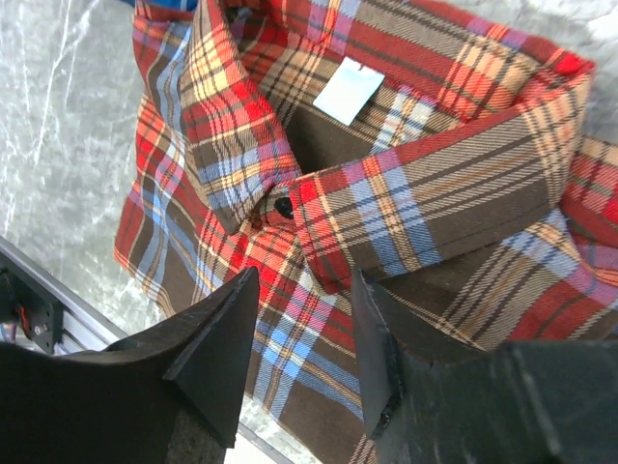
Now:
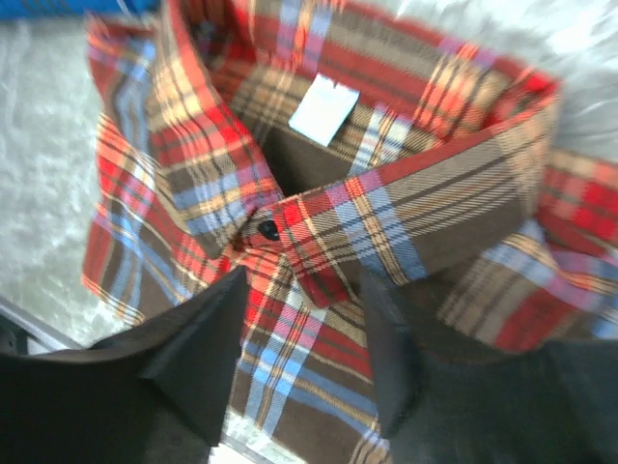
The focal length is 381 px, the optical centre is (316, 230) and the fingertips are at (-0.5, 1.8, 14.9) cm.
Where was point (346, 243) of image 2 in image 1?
[359, 222]
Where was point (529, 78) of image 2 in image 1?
[561, 60]
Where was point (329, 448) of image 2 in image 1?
[334, 437]
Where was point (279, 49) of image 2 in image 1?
[310, 32]
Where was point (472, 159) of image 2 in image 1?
[494, 140]
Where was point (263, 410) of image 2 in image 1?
[270, 392]
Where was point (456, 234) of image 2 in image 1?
[473, 218]
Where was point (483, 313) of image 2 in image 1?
[498, 304]
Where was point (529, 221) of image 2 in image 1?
[554, 210]
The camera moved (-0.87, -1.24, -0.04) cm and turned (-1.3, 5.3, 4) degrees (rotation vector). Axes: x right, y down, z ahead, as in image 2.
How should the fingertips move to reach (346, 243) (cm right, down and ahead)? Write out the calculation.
Same point in image 1: (359, 222)
Lens distortion: small
Corrected for the turn = (359, 222) rotated by (1.3, -5.3, -4) degrees = (323, 212)
Disparity in y = 212 - 243 = -31 px
Pixels from centre = 212 - 230 = -18 px
Depth = (focal length × move down - pixels from centre × move ahead) / disparity = (381 × (-1.24) - (-18) × (-0.04)) / (-31) = (-472.44 - 0.72) / (-31) = -473.16 / (-31) = 15.3 cm
Right of the camera = (x - centre x) × depth / focal length = (346 - 316) × 15.3 / 381 = 1.2 cm
Down from the camera = (y - centre y) × depth / focal length = (243 - 230) × 15.3 / 381 = 0.5 cm
Offset = (right, down, depth) - fingertips = (1.2, 0.5, 15.3) - (-0.5, 1.8, 14.9) = (1.7, -1.3, 0.4) cm
Would closing now pinch that exact spot? maybe
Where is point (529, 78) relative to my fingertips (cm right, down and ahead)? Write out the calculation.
Same point in image 1: (561, 60)
Lens distortion: small
Corrected for the turn = (561, 60) rotated by (1.3, -5.3, -4) degrees = (504, 44)
Disparity in y = 44 - 78 = -34 px
Pixels from centre = 44 - 230 = -186 px
Depth = (focal length × move down - pixels from centre × move ahead) / disparity = (381 × (-1.24) - (-186) × (-0.04)) / (-34) = (-472.44 - 7.44) / (-34) = -479.88 / (-34) = 14.1 cm
Right of the camera = (x - centre x) × depth / focal length = (529 - 316) × 14.1 / 381 = 7.9 cm
Down from the camera = (y - centre y) × depth / focal length = (78 - 230) × 14.1 / 381 = -5.6 cm
Offset = (right, down, depth) - fingertips = (7.9, -5.6, 14.1) - (-0.5, 1.8, 14.9) = (8.4, -7.4, -0.8) cm
Would closing now pinch that exact spot? no
